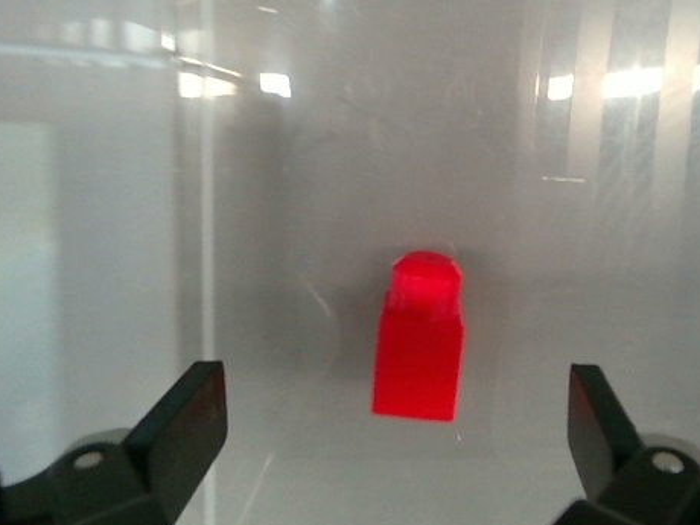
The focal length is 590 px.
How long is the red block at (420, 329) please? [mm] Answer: Looks like 61 millimetres.
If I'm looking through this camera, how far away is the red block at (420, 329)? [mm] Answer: Somewhere near 210 millimetres.
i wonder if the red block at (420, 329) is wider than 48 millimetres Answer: no
